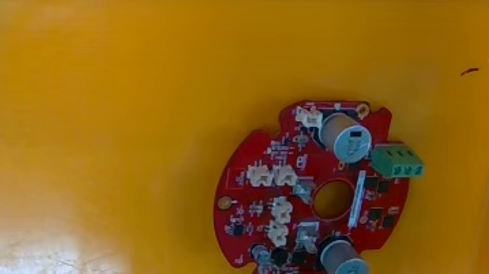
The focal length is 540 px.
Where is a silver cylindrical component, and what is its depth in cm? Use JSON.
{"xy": [348, 139], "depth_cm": 20.5}
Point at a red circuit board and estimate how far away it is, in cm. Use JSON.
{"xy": [243, 218], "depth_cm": 22.6}
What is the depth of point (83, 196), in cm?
23.8
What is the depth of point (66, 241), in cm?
24.4
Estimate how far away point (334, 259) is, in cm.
23.1
